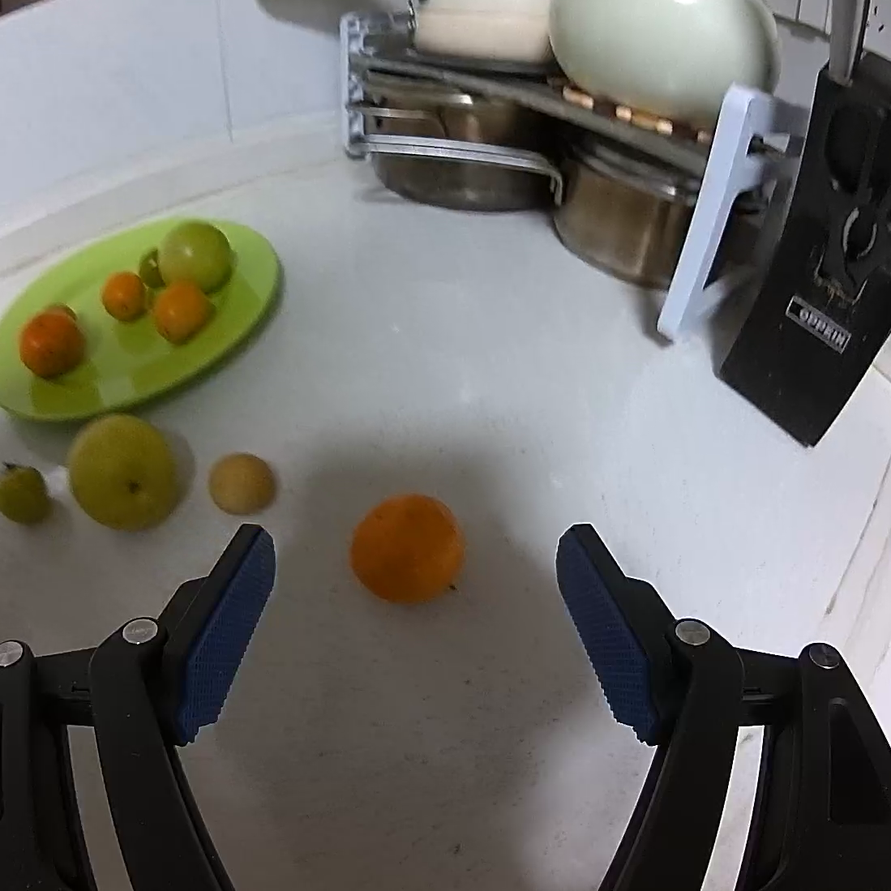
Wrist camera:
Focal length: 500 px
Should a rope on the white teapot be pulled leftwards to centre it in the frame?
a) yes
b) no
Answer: a) yes
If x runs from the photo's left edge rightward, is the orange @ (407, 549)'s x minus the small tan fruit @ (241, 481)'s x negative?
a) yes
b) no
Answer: b) no
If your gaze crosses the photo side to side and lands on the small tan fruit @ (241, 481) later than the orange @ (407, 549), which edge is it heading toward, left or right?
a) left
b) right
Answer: a) left
